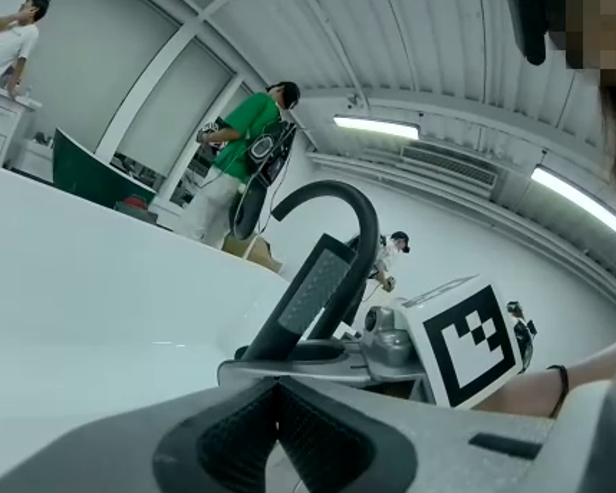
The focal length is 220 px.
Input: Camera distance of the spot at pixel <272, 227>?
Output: 4.36m
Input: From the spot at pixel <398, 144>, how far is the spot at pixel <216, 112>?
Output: 2.70m
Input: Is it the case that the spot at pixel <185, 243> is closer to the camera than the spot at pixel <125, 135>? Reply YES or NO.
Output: YES
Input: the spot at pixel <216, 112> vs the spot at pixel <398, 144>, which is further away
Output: the spot at pixel <398, 144>
